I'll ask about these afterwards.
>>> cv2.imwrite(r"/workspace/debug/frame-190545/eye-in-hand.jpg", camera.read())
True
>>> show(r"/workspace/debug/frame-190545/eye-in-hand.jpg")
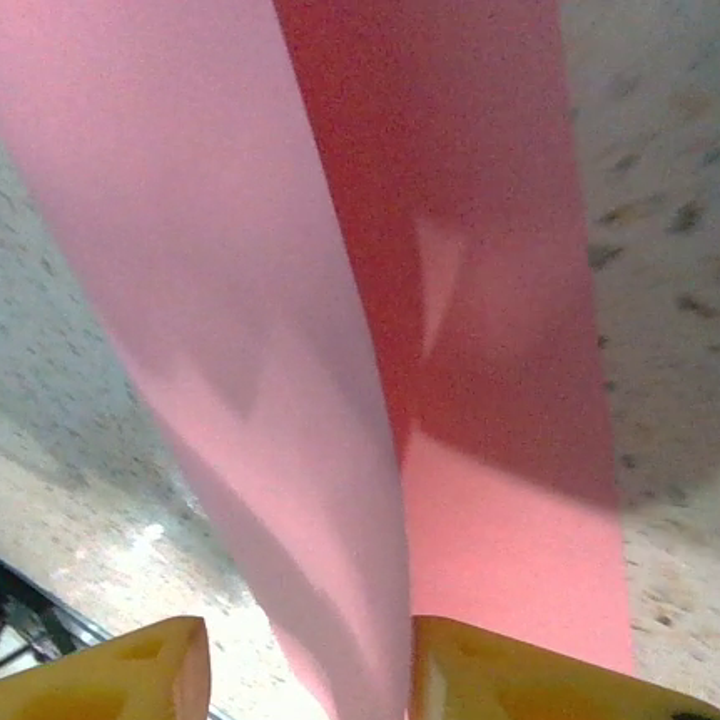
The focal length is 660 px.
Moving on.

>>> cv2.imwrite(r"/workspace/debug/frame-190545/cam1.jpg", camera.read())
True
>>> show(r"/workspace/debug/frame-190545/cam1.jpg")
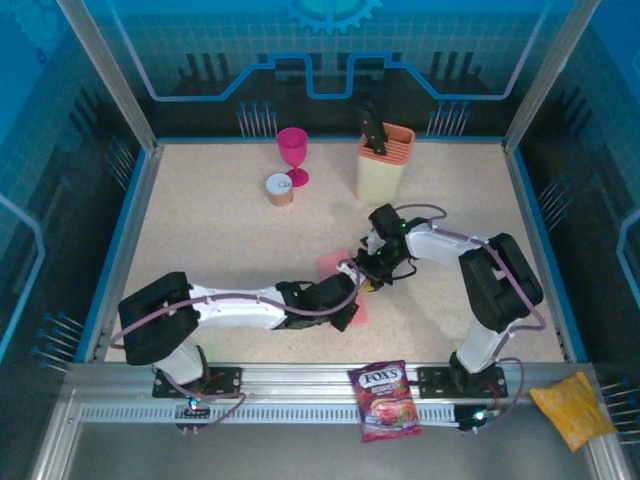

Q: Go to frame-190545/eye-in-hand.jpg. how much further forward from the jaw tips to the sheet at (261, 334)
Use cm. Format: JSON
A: {"estimate_cm": 4.4}
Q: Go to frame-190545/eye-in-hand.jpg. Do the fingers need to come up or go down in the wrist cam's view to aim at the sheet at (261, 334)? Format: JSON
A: {"estimate": "up"}
